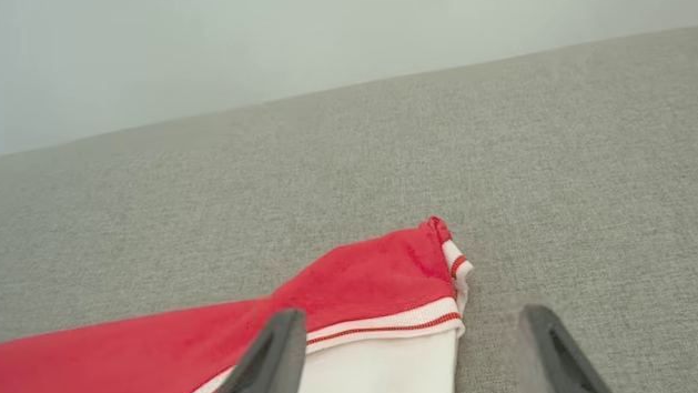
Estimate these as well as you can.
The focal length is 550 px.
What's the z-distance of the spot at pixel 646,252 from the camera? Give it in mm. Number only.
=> 234
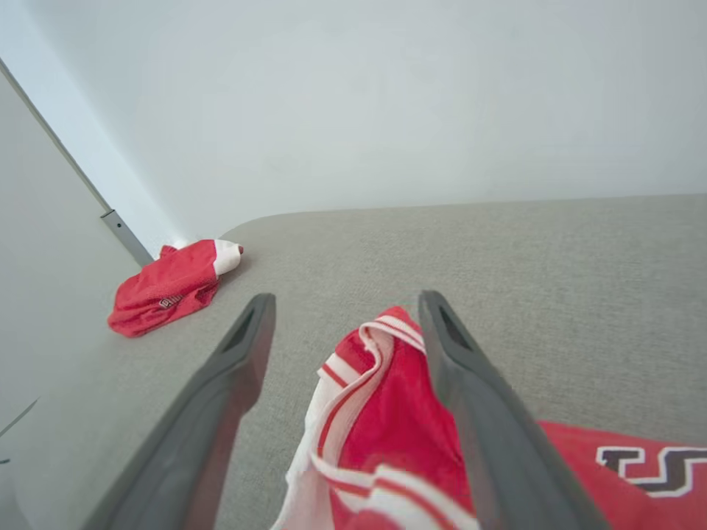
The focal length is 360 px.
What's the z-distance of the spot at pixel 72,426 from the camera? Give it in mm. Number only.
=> 373
